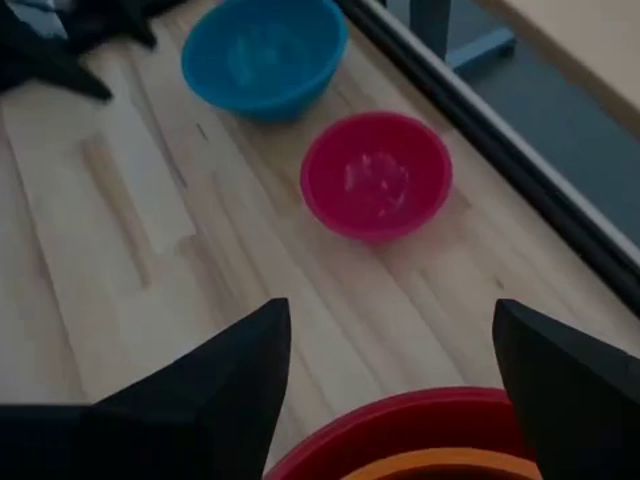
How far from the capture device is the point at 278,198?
40.2 cm

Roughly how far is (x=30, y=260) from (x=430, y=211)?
1.213ft

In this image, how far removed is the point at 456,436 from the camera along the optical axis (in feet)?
0.708

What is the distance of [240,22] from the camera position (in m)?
0.434

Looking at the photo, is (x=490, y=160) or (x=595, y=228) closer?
(x=595, y=228)

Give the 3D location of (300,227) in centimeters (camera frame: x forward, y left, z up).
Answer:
(38.6, 1.6, 1.1)

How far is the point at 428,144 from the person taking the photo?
0.342m

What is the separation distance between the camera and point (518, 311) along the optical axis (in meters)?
0.094

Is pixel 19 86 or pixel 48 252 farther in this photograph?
pixel 19 86

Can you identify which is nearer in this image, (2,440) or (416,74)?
(2,440)

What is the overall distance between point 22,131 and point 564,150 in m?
1.410

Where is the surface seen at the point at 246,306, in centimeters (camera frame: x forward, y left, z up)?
(36.3, 6.0, -5.4)

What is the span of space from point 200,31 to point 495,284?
0.354 m

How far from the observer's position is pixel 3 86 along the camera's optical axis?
0.535 m

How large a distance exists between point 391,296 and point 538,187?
0.152m

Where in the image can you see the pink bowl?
(376,174)

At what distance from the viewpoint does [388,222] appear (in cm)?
35.3

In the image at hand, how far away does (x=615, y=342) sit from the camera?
11.73 inches
